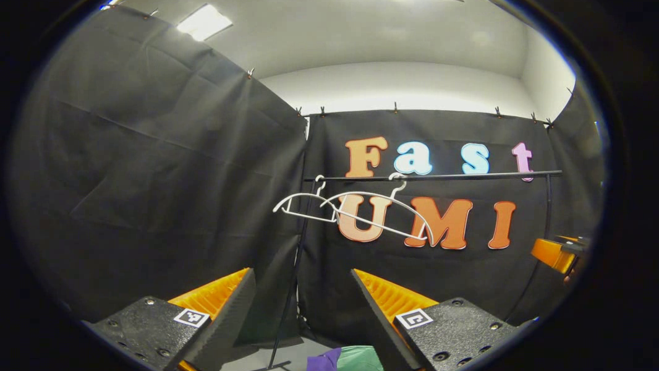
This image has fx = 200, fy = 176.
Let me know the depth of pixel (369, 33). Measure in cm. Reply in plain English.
Roughly 176.3cm.
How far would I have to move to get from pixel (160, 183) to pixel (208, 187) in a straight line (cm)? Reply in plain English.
approx 23.2cm
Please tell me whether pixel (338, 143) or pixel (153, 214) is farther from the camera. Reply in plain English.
Pixel (338, 143) is further.
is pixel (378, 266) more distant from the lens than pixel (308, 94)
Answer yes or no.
no
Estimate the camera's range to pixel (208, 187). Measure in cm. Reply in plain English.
The depth is 74.3cm.
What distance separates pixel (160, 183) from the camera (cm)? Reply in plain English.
Close to 53.0cm.
